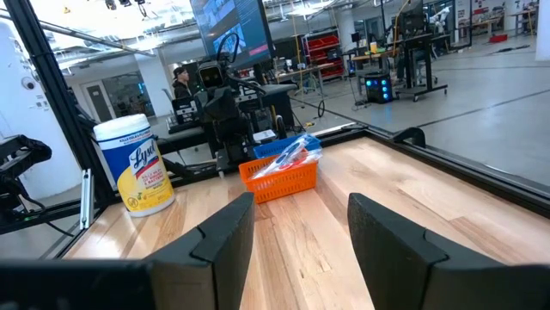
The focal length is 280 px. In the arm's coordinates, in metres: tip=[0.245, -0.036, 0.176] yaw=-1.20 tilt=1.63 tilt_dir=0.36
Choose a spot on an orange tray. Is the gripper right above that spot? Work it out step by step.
Orange tray: at (295, 180)
Spot straight below the gripper: below the image
Error right in the image ~ -0.007 m
Error up in the image ~ 0.393 m
Image right, in the arm's axes = (cos(yaw), sin(yaw)) = (cos(-1.20), sin(-1.20)) = (0.362, -0.932)
Image up, in the arm's axes = (-sin(yaw), cos(yaw)) = (0.932, 0.362)
Move = error right * image right + error up * image up = -0.007 * (0.362, -0.932) + 0.393 * (0.932, 0.362) = (0.364, 0.149) m
Target = tip + move = (0.245, -0.036) + (0.364, 0.149) = (0.609, 0.113) m
Length of the move = sqrt(0.364**2 + 0.149**2) = 0.393 m
Lined up (within 0.02 m)? 0.393 >= 0.02, so no
